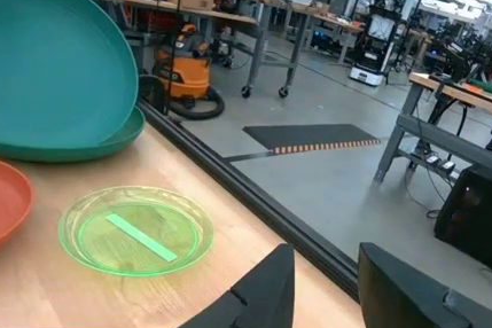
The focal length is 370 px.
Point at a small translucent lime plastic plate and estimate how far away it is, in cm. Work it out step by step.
Pixel: (134, 231)
Endpoints: (59, 231), (212, 231)
Span in pixels = 212 - 59 = 153 px
Real span ≈ 15.8 cm
Distance = focal length × real span / span in pixels = 370 × 15.8 / 153 = 38.2 cm
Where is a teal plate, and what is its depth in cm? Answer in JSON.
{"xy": [28, 65], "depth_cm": 49.6}
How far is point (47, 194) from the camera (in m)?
0.423
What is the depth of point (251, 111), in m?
3.524
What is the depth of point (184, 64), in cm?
302.5
